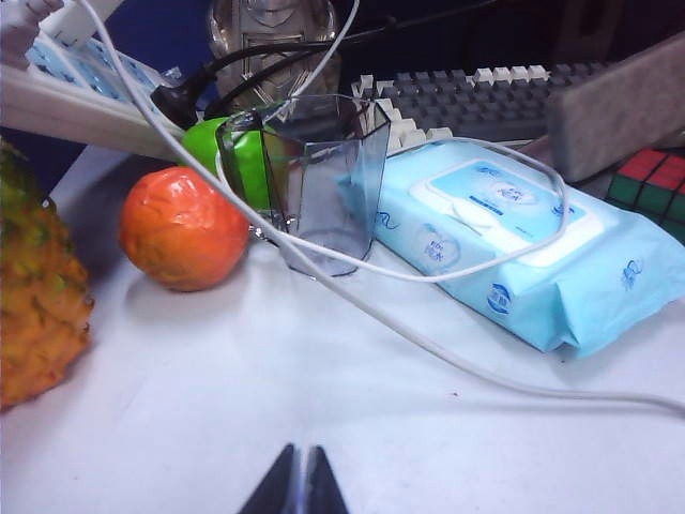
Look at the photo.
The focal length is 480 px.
Who's closer to the camera, the spot at pixel 364,339 or the spot at pixel 43,291? the spot at pixel 43,291
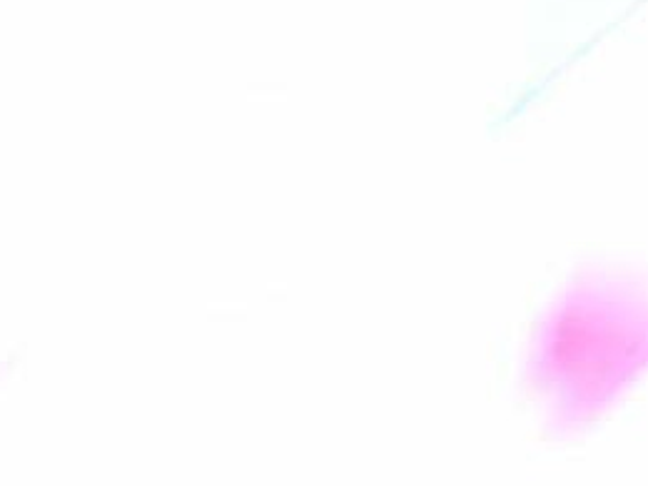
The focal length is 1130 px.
Who's closer to the camera, the spot at pixel 175,472 or the spot at pixel 16,98? the spot at pixel 175,472
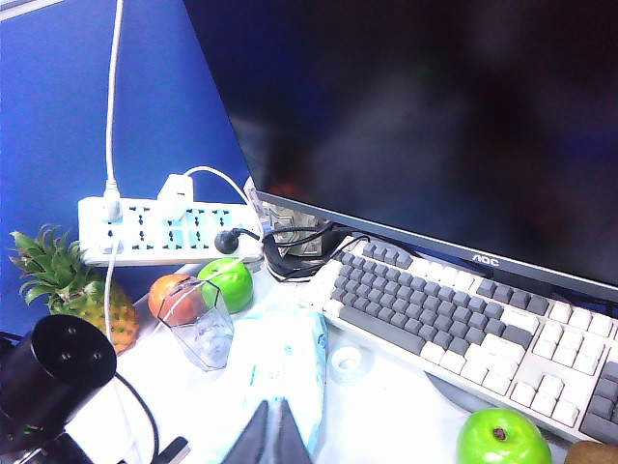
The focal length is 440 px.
Who's closer to the camera, the spot at pixel 352,188 or the spot at pixel 328,291? the spot at pixel 352,188
